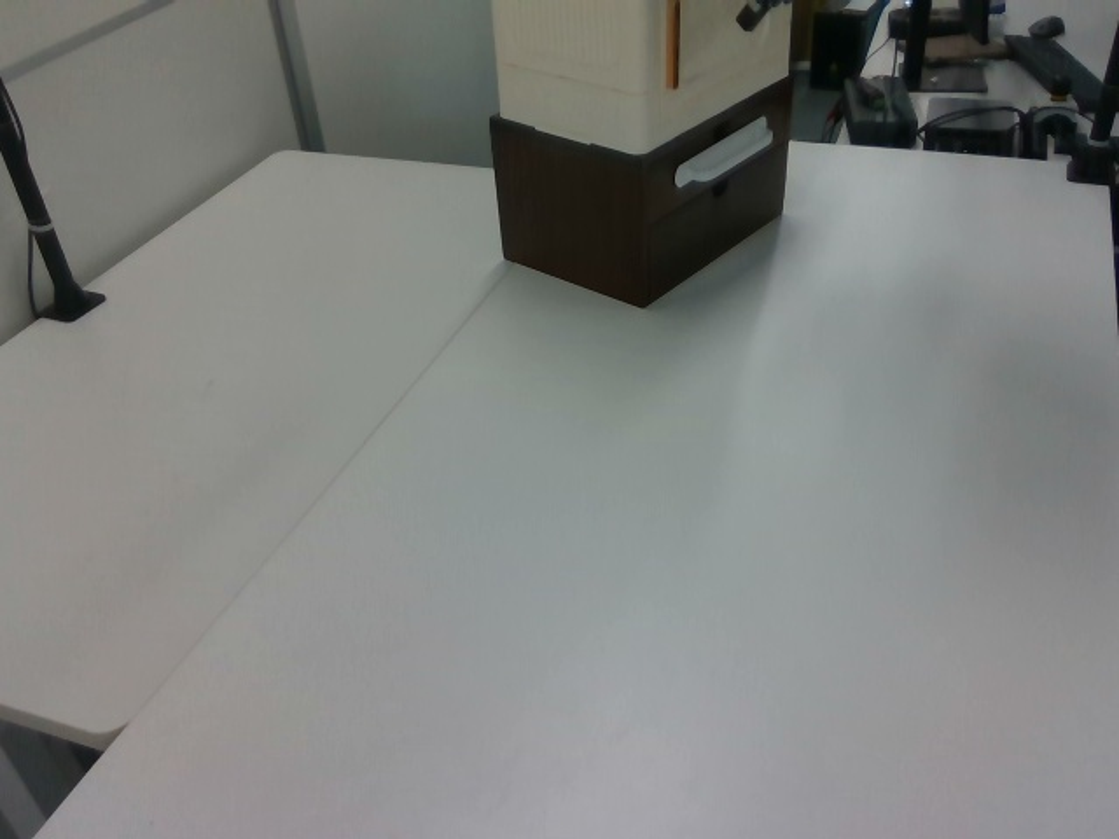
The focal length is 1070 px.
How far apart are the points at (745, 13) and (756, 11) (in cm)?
1.3
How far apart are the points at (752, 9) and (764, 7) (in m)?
0.014
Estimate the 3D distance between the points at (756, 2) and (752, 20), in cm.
2.2
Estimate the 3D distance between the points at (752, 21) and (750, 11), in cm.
1.4
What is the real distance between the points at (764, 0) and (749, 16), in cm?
2.7
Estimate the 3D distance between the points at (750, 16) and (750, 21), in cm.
0.7
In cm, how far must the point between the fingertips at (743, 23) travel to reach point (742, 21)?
0.7
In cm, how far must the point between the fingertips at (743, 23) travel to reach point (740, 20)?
0.8
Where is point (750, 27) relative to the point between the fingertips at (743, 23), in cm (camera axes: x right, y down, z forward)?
0.7, 0.6, -0.6
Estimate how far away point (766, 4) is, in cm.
122.6
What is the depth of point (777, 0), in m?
1.232
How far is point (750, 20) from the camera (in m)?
1.249
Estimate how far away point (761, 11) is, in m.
1.237
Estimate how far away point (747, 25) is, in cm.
125.3
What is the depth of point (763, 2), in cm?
122.6
